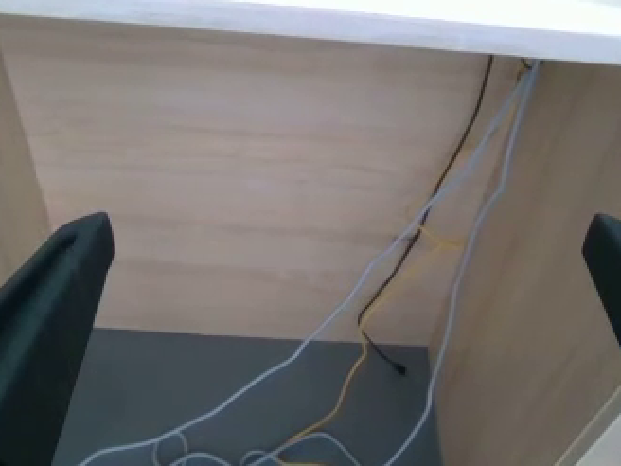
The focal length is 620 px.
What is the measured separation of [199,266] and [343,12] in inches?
38.03

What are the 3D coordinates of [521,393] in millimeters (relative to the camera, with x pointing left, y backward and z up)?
(-290, -862, -220)

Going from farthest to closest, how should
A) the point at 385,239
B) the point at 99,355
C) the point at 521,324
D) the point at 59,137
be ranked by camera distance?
the point at 99,355 > the point at 385,239 > the point at 59,137 > the point at 521,324

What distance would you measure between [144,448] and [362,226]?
1.924 feet

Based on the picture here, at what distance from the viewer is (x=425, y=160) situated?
102.3cm

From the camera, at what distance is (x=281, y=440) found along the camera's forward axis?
121.3cm

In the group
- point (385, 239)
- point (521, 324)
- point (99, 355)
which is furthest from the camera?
point (99, 355)

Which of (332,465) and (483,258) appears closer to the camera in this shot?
(483,258)

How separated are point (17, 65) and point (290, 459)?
81.8cm

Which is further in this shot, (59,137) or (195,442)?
(195,442)

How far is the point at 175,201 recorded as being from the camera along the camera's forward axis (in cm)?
110.1

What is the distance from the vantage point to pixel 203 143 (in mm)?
1013

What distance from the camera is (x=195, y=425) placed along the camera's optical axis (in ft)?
4.013

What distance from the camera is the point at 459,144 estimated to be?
1.001m

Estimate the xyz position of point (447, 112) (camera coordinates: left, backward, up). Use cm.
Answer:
(-20.7, -96.1, 18.0)

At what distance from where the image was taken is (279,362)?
132.1 centimetres

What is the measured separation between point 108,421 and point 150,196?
461 millimetres

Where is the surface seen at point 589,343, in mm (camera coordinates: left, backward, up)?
(-305, -688, -121)

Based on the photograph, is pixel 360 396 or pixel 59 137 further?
pixel 360 396

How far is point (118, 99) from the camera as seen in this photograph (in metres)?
0.958

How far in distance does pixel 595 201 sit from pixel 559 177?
0.099 m

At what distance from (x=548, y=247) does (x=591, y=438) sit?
24.5cm

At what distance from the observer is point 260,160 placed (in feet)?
3.384
